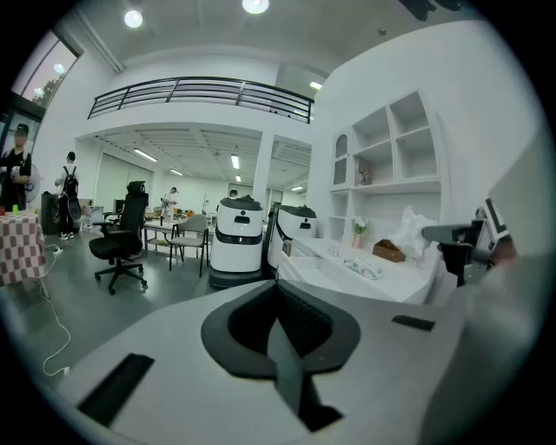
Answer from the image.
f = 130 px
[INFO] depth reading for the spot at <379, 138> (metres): 0.93
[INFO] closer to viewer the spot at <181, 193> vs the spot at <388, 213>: spot at <388, 213>
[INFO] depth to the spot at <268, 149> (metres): 2.12
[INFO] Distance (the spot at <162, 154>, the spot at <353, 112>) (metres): 5.18
